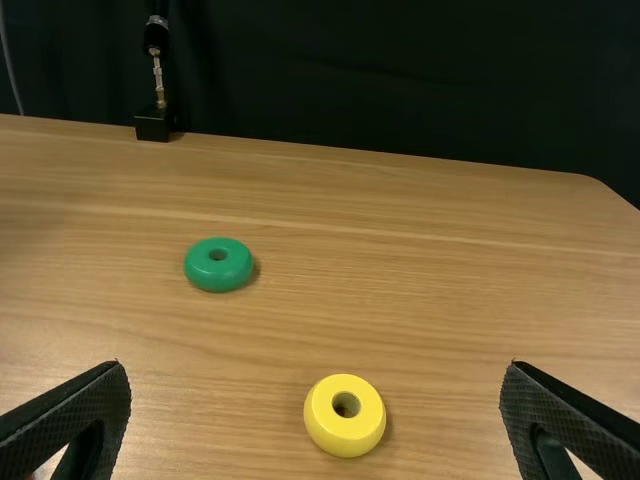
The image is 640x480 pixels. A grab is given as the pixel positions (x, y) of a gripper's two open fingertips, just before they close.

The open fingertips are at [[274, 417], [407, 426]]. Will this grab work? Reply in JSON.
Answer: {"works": true}

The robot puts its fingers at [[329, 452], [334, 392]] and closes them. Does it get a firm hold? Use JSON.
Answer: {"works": false, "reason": "too_narrow"}

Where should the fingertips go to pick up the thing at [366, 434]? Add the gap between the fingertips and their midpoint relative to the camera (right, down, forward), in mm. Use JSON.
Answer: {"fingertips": [[287, 403], [399, 441]], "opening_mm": 70, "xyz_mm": [17, 110, 234]}

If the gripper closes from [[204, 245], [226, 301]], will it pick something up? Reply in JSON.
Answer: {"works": true}

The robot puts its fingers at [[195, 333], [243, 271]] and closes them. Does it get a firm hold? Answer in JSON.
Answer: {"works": false, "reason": "finger_hits_object"}

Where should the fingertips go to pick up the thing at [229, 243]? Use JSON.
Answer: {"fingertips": [[171, 273], [265, 267]]}

